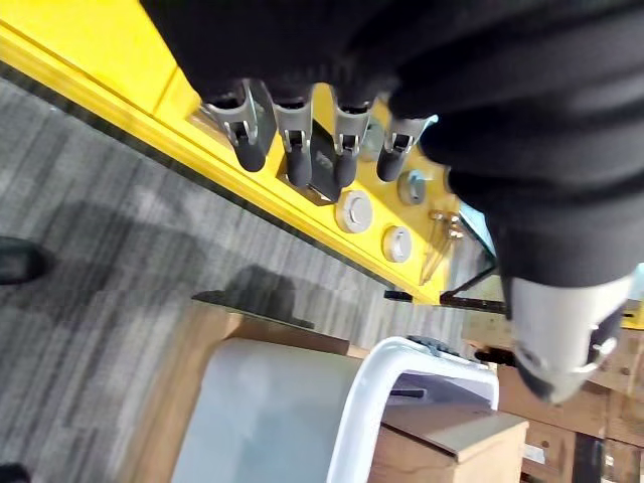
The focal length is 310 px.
Checking pixel (191, 135) against pixel (146, 188), the farther from the camera turns out to be pixel (146, 188).
The camera's distance to pixel (235, 181) is greater than its distance to pixel (485, 202) by 16 in.
Ranking pixel (206, 438) and pixel (603, 267) by depth, the farther comes out as pixel (206, 438).
The distance from pixel (603, 267) to pixel (235, 181) is 18 in.
